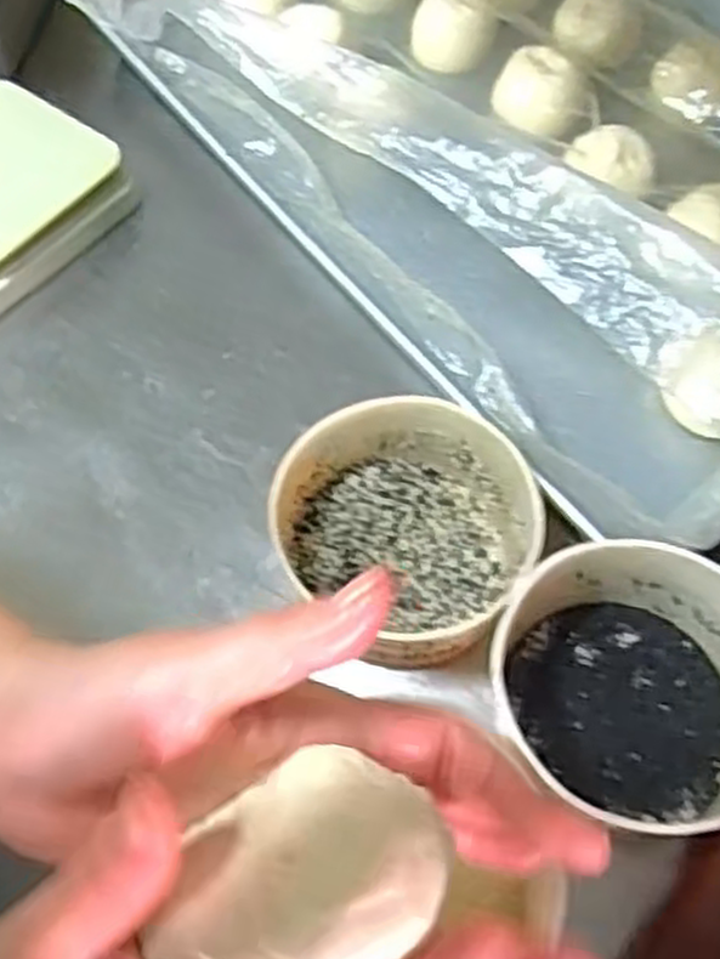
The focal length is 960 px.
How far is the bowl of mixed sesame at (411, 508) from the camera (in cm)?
49.6
